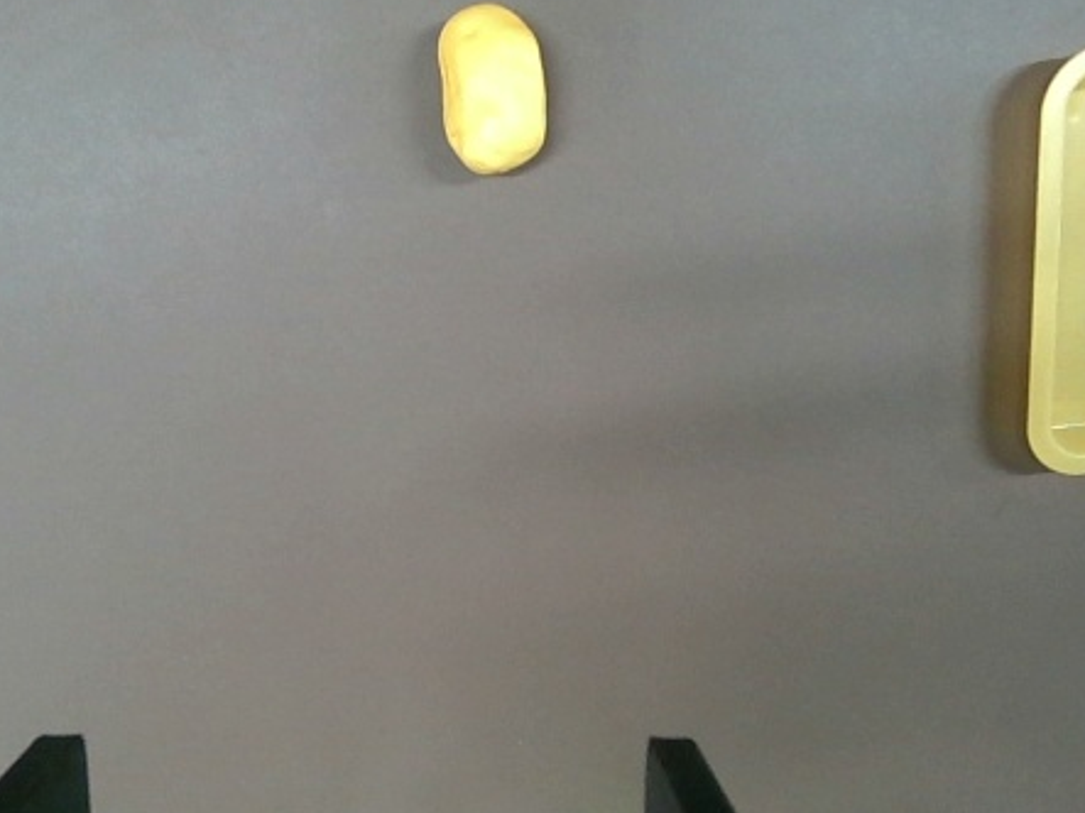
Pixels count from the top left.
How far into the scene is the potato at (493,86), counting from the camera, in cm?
52.9
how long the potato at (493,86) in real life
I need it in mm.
96
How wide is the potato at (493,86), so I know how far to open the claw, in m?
0.060
